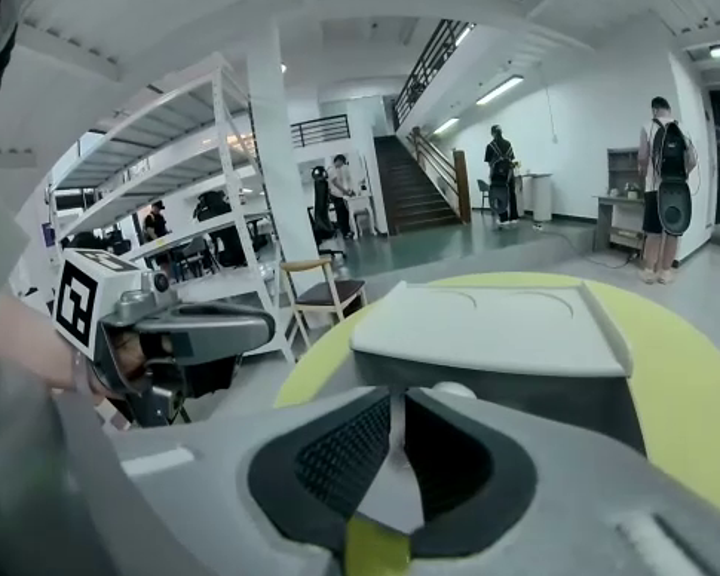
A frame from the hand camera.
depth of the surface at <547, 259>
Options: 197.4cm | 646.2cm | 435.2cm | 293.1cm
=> 197.4cm
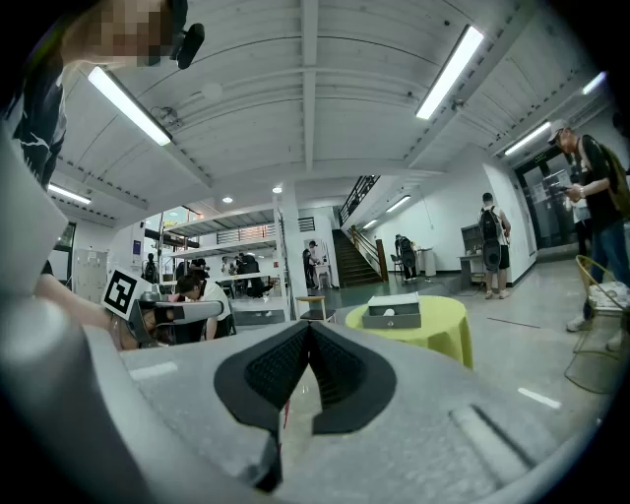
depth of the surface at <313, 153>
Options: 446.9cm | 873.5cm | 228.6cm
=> 228.6cm
